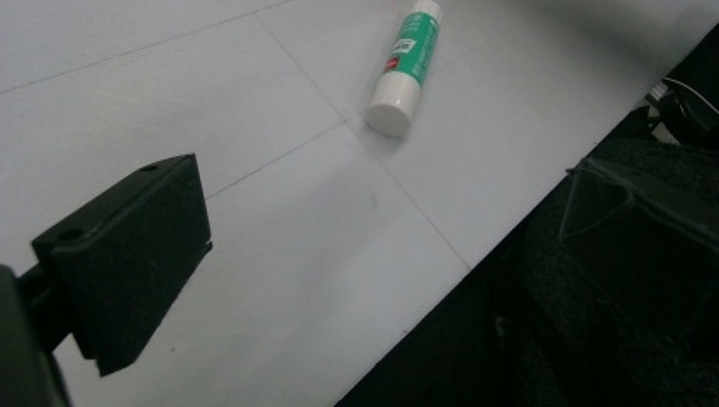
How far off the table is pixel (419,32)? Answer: It's 2.5 cm up.
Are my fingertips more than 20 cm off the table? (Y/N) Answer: N
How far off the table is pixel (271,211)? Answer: Its height is 0.0 cm.
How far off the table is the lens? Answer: The camera is at 17.0 cm.
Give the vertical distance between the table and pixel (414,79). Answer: It's 2.4 cm up.
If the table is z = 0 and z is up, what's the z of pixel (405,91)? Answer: It's 2.4 cm up.
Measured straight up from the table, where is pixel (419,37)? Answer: Its height is 2.5 cm.
